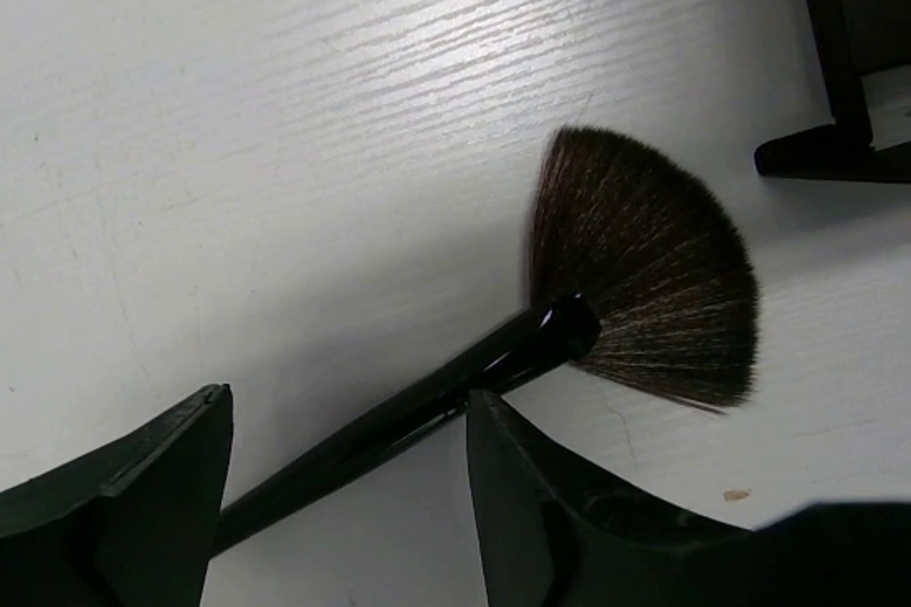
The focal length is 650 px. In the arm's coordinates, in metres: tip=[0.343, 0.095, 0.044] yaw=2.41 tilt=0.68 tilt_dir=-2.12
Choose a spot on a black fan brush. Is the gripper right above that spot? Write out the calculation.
Black fan brush: at (643, 267)
Spot straight below the gripper: (368, 365)
Offset right in the image: about 0.069 m
Offset up in the image: about 0.030 m
Image right, in the arm's axes = (cos(yaw), sin(yaw)) = (cos(2.41), sin(2.41)) = (-0.744, 0.668)
Image up, in the arm's axes = (-sin(yaw), cos(yaw)) = (-0.668, -0.744)
Move = offset right * image right + offset up * image up = 0.069 * (-0.744, 0.668) + 0.030 * (-0.668, -0.744) = (-0.071, 0.024) m
Goal = tip + move = (0.343, 0.095) + (-0.071, 0.024) = (0.272, 0.119) m
Distance to move = sqrt((-0.071)^2 + 0.024^2) = 0.075 m
Lined up (within 0.02 m)? 0.075 >= 0.02, so no
